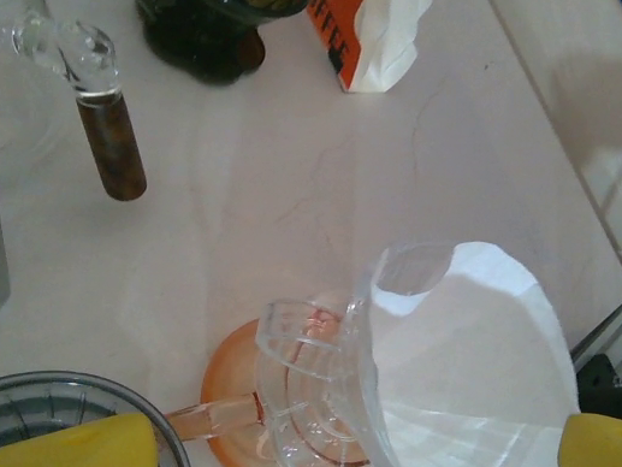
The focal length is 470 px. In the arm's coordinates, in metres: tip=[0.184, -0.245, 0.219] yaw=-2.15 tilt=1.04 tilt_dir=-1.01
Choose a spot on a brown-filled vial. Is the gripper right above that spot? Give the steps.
Brown-filled vial: at (102, 112)
Where the gripper would land: (179, 464)
Gap right in the image ~ -0.059 m
Gap up in the image ~ 0.144 m
Image right, in the arm's axes = (cos(yaw), sin(yaw)) = (cos(-2.15), sin(-2.15)) = (-0.547, -0.837)
Image up, in the arm's axes = (-sin(yaw), cos(yaw)) = (0.837, -0.547)
Move = gap right * image right + gap up * image up = -0.059 * (-0.547, -0.837) + 0.144 * (0.837, -0.547) = (0.153, -0.029) m
Goal = tip + move = (0.184, -0.245) + (0.153, -0.029) = (0.337, -0.274) m
Length of the move = sqrt(0.153**2 + (-0.029)**2) = 0.156 m
Lined up (within 0.02 m)? 0.156 >= 0.02, so no
